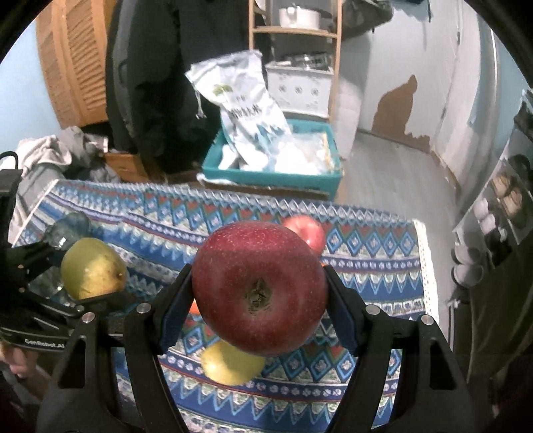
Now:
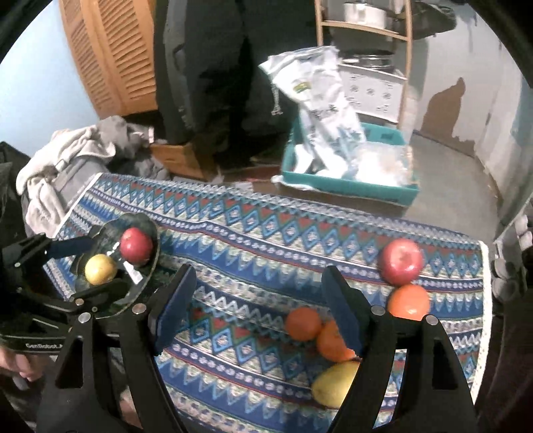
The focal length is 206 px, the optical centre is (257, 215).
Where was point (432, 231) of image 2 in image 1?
[348, 211]
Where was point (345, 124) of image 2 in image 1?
[269, 122]
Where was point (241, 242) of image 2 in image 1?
[154, 229]
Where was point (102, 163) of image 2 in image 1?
[59, 171]
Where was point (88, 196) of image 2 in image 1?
[46, 200]
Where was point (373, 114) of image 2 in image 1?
[304, 111]
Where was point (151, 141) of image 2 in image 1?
[105, 150]
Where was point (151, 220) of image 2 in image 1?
[87, 216]
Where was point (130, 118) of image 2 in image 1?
[87, 128]
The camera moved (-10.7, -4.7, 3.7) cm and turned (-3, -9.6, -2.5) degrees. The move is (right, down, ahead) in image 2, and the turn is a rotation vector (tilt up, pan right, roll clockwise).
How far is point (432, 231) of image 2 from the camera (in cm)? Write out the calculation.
Match in image 1: (348, 211)
Lens distortion: too large to triangulate
Estimated depth: about 28.4 cm
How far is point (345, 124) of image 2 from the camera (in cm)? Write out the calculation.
Match in image 1: (269, 122)
Lens distortion: too large to triangulate
Estimated depth: about 50.3 cm
